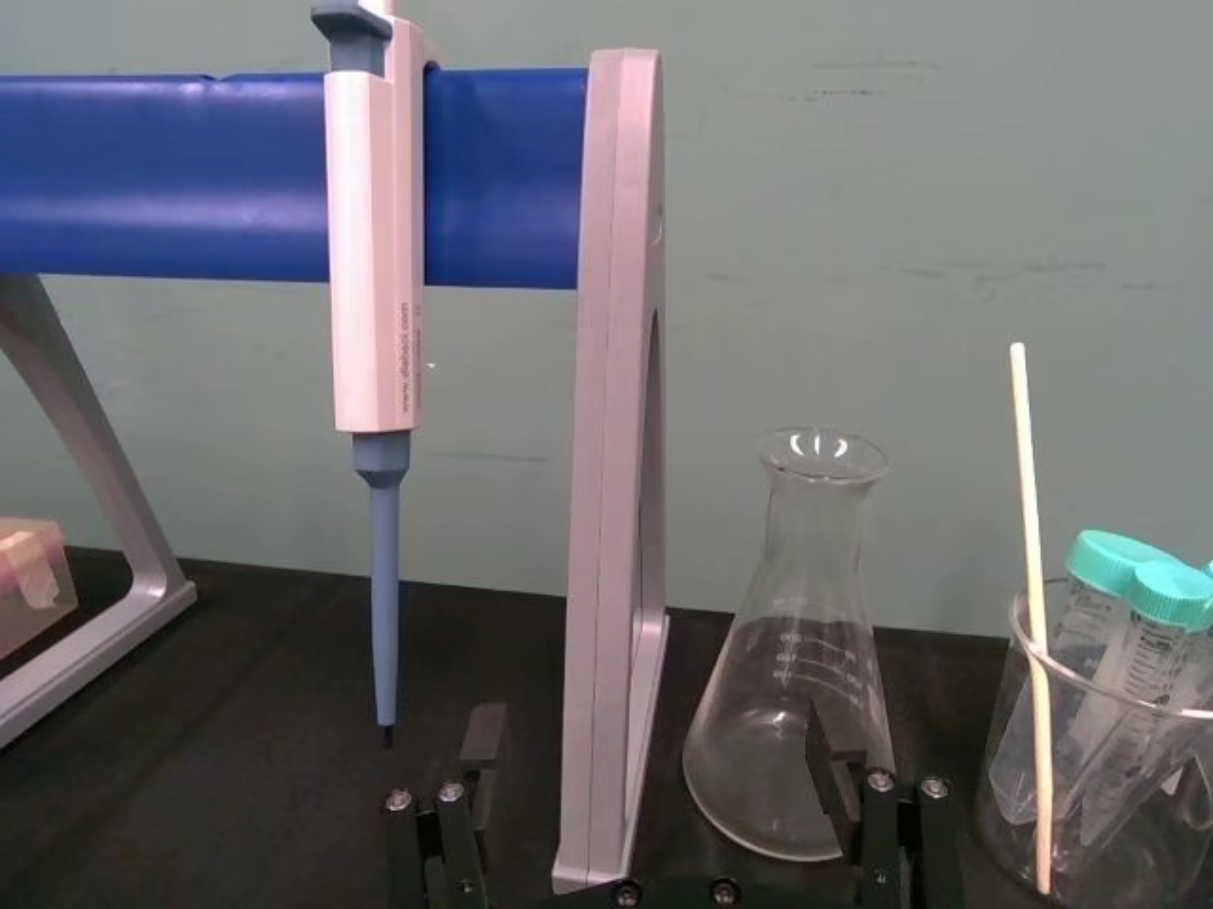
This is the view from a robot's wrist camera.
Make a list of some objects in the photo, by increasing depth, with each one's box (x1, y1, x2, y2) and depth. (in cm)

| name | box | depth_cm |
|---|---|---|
| white and blue pipette | [313, 0, 430, 748] | 20.5 |
| plastic centrifuge tube | [1078, 562, 1213, 847] | 21.9 |
| glass beaker | [976, 593, 1213, 909] | 23.8 |
| plastic centrifuge tube | [989, 530, 1177, 826] | 24.6 |
| glass beaker | [682, 428, 895, 862] | 24.7 |
| translucent pink box | [0, 517, 78, 657] | 40.1 |

